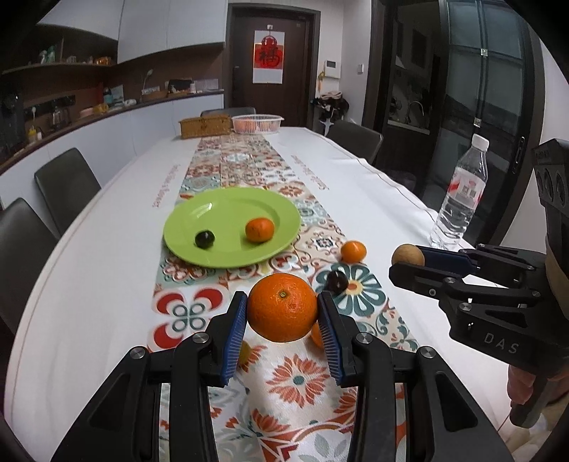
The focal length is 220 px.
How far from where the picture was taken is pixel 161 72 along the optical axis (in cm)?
139.2

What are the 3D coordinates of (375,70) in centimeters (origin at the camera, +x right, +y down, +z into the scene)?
(82.5, -151.0, 135.7)

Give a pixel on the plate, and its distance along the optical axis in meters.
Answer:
(231,227), 0.340 meters

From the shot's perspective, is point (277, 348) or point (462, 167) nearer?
point (277, 348)

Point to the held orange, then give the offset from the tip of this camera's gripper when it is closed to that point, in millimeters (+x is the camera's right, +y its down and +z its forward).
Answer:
(282, 309), offset (1, -2, -27)

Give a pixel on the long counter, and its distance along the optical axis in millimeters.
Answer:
[133,108], 1341 millimeters

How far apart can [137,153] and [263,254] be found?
6.774 feet

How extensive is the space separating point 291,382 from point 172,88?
229.6cm

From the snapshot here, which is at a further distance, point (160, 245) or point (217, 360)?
point (160, 245)

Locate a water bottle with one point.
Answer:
[460,199]

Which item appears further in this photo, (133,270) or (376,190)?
(376,190)

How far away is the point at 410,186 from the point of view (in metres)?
2.02

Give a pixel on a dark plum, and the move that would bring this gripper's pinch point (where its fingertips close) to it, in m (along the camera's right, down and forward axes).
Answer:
(205, 239), offset (-0.105, -0.038, 0.158)

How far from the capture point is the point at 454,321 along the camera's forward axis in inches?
3.05

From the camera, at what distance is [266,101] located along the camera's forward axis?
2063mm

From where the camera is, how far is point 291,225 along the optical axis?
13.03 inches

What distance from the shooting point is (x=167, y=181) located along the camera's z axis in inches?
19.78

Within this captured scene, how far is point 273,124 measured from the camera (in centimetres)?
97.2

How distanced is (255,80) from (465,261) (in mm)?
2520

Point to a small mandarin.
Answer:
[260,229]

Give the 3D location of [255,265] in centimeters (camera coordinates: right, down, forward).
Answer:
(-3.5, 3.1, 28.5)

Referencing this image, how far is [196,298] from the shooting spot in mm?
237

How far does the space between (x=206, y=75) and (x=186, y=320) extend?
2.25m
